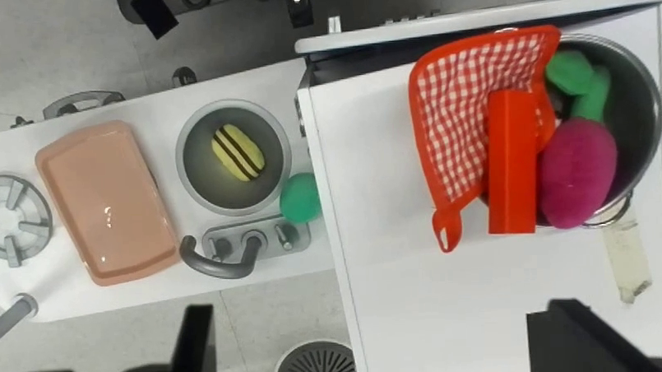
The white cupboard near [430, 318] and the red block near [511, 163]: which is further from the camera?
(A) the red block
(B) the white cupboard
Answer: (B)
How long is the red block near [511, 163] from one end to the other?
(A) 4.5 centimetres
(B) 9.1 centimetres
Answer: (B)
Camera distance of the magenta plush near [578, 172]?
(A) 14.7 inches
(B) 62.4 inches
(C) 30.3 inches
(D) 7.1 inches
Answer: (A)
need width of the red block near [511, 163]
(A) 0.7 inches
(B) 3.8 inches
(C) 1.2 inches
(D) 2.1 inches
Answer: (C)
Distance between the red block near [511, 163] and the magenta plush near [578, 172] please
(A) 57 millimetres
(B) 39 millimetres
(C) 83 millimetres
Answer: (B)
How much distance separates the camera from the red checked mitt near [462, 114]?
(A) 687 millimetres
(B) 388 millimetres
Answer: (B)
